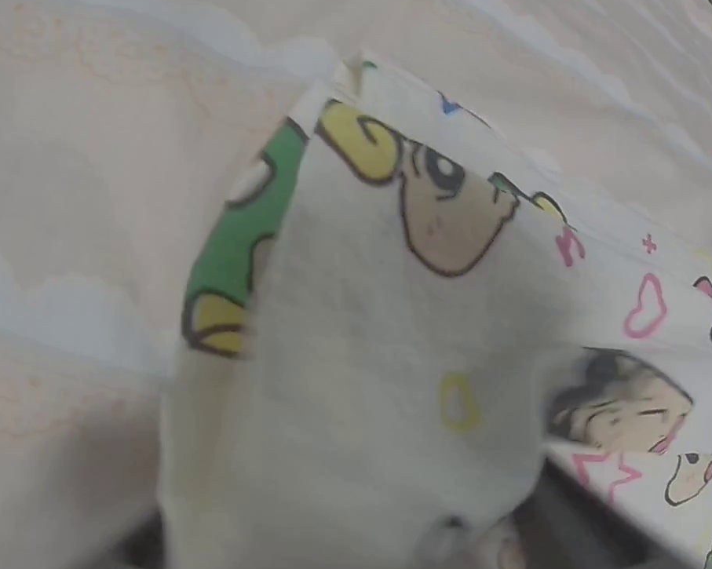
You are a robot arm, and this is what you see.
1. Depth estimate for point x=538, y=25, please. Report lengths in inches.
Depth: 5.9 in.
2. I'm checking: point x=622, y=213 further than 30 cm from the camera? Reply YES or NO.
NO.
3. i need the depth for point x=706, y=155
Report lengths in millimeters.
Maybe 209 mm.
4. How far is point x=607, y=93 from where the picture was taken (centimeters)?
The camera is 16.2 cm from point x=607, y=93.
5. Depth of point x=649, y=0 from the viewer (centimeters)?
It's roughly 26.3 cm from the lens.
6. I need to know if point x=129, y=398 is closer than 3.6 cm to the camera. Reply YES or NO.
NO.
